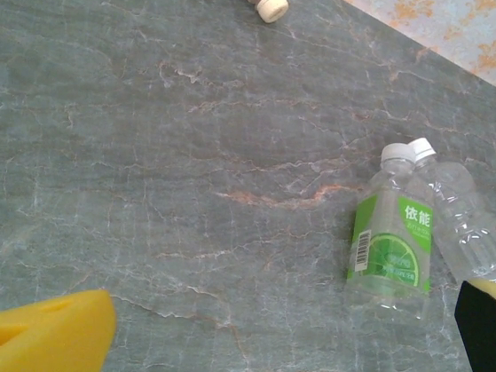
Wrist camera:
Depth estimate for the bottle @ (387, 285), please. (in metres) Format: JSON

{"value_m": 0.264}

